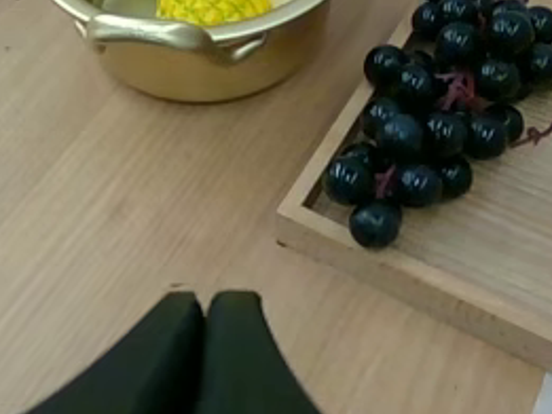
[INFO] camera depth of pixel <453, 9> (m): 0.375
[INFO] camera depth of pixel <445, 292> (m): 0.332
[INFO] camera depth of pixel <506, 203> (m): 0.370
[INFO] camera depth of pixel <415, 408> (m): 0.331
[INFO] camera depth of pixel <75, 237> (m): 0.378
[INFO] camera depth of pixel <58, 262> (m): 0.371
